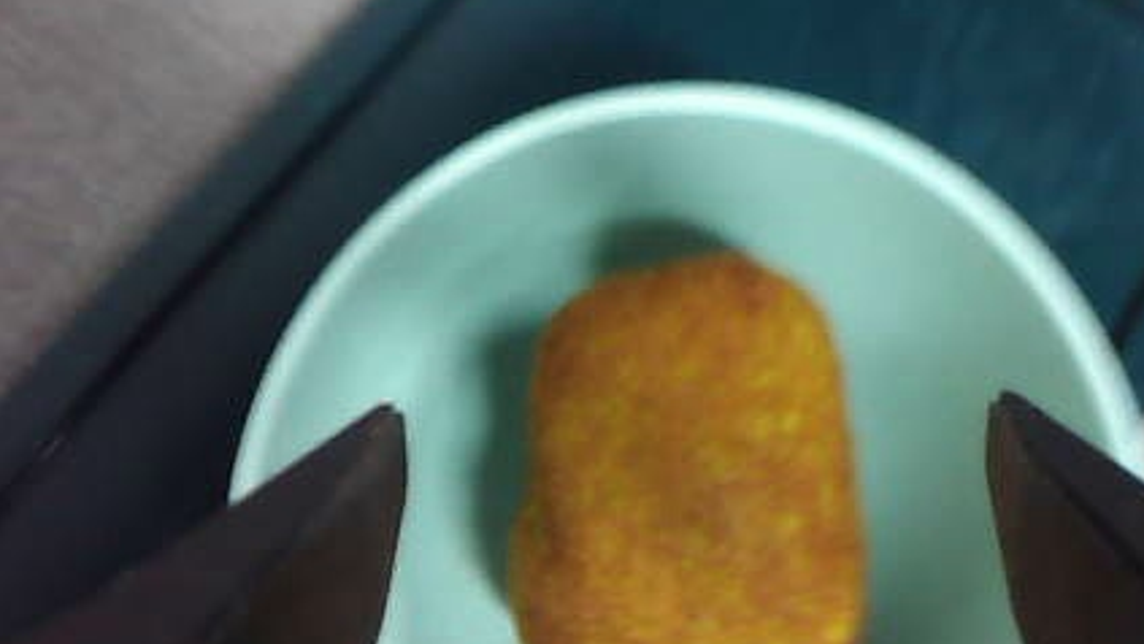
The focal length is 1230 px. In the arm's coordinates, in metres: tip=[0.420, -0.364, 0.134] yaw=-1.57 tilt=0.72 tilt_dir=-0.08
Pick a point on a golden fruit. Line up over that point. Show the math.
Golden fruit: pixel (688, 496)
Going straight down, the gripper lands at: (685, 485)
Error right in the image: about 0.000 m
Error up in the image: about -0.001 m
Image right, in the arm's axes = (cos(yaw), sin(yaw)) = (cos(-1.57), sin(-1.57)) = (0.001, -1.000)
Image up, in the arm's axes = (-sin(yaw), cos(yaw)) = (1.000, 0.001)
Move = error right * image right + error up * image up = 0.000 * (0.001, -1.000) + (-0.001) * (1.000, 0.001) = (-0.001, 0.000) m
New position = tip + move = (0.420, -0.364) + (-0.001, 0.000) = (0.419, -0.364) m
Distance to move = sqrt((-0.001)^2 + 0.000^2) = 0.001 m
Lined up before the move (within 0.02 m)? 0.001 < 0.02, so yes
